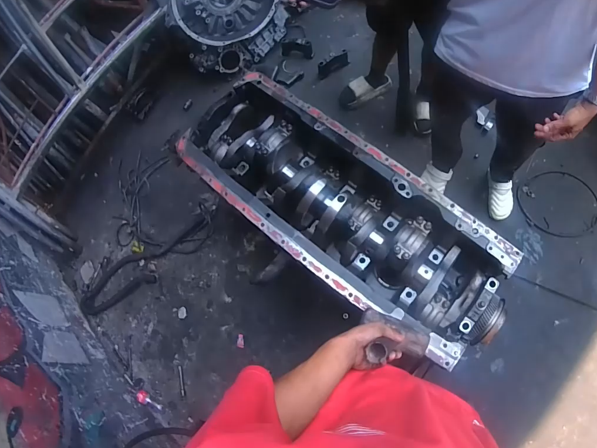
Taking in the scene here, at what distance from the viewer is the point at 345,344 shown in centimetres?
54.8

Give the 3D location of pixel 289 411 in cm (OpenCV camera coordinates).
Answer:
(-2.7, 25.7, 45.6)

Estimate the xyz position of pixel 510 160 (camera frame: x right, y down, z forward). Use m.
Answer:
(0.717, -0.228, 1.075)

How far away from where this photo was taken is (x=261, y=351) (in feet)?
4.455

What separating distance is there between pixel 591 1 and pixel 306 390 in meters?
0.801

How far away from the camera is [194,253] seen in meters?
1.514

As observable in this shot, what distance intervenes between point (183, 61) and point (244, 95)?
935 mm

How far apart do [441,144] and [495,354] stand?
0.879 metres

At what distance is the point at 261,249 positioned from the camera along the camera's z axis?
4.875ft

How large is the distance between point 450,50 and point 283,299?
1063 mm

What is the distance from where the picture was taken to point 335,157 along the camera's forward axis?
1.072 meters

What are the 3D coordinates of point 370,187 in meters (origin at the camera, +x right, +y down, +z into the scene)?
(0.208, -0.108, 1.039)

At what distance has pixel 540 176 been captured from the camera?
1357 mm

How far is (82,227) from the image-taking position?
1679 millimetres

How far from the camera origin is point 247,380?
37.9cm

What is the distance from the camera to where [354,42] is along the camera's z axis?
5.682ft
